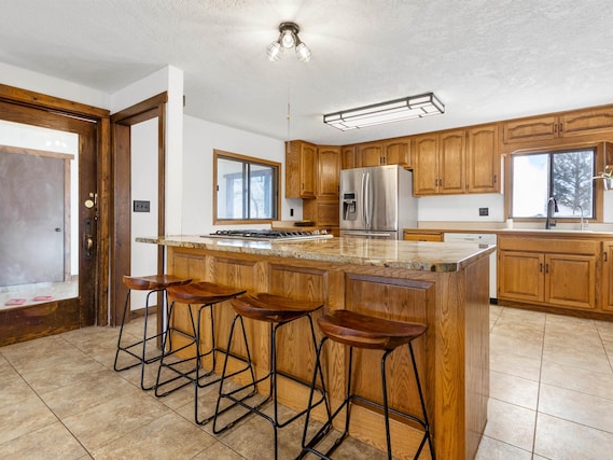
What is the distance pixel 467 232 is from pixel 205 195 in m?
3.24

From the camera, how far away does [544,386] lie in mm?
2099

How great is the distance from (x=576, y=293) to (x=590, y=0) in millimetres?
2849

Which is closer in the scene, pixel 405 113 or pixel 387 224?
pixel 405 113

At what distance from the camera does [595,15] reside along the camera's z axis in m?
1.95

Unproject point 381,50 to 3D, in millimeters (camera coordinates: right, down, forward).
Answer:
(546, -1298, 2416)

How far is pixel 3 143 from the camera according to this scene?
285 cm

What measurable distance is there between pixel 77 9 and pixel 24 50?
0.89 m

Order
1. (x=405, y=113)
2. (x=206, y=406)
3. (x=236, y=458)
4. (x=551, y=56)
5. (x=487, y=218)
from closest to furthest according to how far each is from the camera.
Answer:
(x=236, y=458) < (x=206, y=406) < (x=551, y=56) < (x=405, y=113) < (x=487, y=218)

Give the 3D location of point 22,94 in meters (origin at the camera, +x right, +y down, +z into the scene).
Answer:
(-2.32, -1.11, 2.80)

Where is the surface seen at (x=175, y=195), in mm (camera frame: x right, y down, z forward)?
(-1079, -284, 2794)

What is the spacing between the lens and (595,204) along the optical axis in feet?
12.4

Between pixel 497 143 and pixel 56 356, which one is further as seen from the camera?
pixel 497 143

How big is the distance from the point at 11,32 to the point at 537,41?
11.5ft

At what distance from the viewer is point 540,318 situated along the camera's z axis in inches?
138

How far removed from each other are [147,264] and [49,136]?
1479 mm

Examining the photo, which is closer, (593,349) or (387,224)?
(593,349)

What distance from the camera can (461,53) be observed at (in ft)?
7.97

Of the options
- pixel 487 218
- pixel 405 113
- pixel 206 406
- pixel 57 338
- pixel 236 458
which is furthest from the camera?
pixel 487 218

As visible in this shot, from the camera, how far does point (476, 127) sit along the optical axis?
13.8 feet

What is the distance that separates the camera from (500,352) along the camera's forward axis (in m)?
2.63

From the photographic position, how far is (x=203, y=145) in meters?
4.15

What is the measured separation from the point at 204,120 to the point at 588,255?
4521mm
